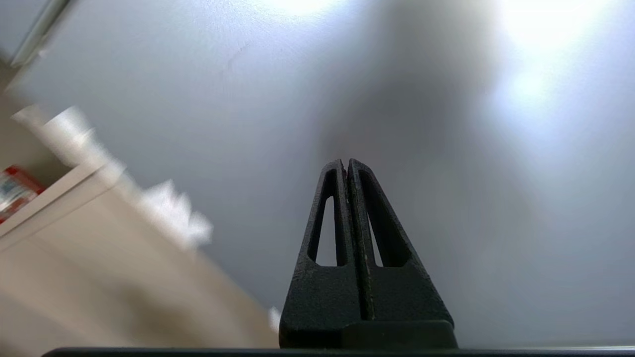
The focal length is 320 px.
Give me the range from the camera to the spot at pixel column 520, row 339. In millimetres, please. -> 318 mm
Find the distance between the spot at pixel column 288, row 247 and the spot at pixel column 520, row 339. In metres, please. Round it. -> 0.26 m
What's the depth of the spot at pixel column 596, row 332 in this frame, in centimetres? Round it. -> 29 cm
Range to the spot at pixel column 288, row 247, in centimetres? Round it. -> 40 cm
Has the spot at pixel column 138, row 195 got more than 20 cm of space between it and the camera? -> yes
